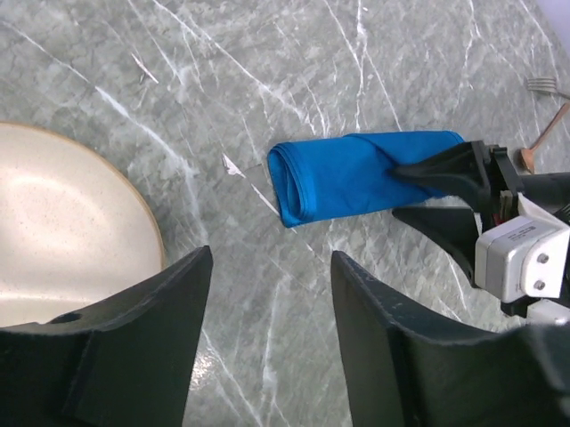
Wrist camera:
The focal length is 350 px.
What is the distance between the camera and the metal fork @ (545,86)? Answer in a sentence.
The metal fork @ (545,86) has a depth from the camera of 55cm.
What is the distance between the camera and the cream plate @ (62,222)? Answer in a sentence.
The cream plate @ (62,222) has a depth from the camera of 24cm.
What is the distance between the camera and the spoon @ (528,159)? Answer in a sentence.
The spoon @ (528,159) has a depth from the camera of 49cm.
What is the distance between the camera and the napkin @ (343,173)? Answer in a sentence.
The napkin @ (343,173) has a depth from the camera of 33cm.
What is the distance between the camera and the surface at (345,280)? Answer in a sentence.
The surface at (345,280) has a depth from the camera of 11cm.
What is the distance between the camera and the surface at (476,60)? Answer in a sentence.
The surface at (476,60) has a depth from the camera of 49cm.
